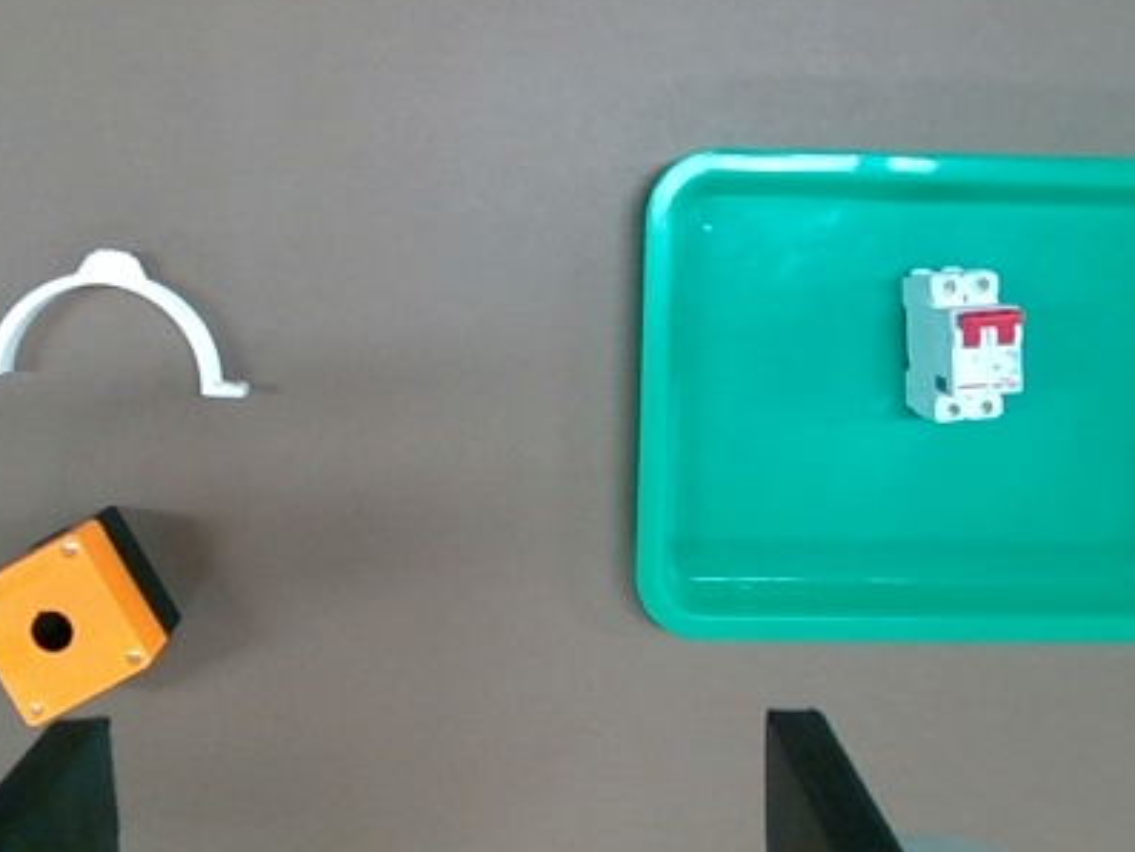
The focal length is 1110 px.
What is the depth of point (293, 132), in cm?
59.5
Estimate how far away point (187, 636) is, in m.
0.620
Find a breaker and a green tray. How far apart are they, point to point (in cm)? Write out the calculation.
Breaker: at (967, 333), depth ≈ 54.7 cm
Green tray: at (807, 510), depth ≈ 62.2 cm
Offset in the image plane ≈ 11.7 cm
Depth offset = 62.2 − 54.7 = 7.5 cm
Straight-line distance = √(offset in the image plane² + depth offset²) = √(11.7² + 7.5²) = 13.9 cm
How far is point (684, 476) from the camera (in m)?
0.619
